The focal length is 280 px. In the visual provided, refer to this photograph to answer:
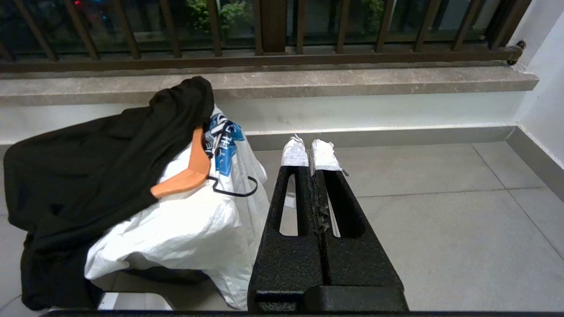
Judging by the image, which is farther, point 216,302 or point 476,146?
point 476,146

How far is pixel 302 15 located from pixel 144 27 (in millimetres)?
468

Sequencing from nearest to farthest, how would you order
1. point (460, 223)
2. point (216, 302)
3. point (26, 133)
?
point (216, 302), point (460, 223), point (26, 133)

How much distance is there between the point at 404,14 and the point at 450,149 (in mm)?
489

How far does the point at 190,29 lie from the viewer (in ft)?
2.813

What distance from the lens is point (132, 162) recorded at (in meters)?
0.526

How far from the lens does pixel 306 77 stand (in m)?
0.877

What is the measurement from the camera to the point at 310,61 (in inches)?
34.70

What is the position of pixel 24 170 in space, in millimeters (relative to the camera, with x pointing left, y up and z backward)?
(451, -23, -494)

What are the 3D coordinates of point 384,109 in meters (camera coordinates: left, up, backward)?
(-0.332, 0.159, -0.943)

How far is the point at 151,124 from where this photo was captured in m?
0.592

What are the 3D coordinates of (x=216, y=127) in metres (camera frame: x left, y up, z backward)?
(0.126, 0.057, -0.533)

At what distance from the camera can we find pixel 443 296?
0.670 meters

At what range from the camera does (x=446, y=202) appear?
0.853 meters

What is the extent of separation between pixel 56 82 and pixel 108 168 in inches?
22.49

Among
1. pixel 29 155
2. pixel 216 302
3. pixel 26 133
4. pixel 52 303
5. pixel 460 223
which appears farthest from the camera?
pixel 26 133

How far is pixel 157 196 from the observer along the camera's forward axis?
46.6 cm

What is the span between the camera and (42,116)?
902 millimetres

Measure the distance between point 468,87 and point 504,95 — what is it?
0.160 m

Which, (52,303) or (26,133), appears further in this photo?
(26,133)

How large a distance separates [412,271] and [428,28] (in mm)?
708

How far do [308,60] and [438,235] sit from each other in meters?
0.629

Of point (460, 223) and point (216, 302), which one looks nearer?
point (216, 302)
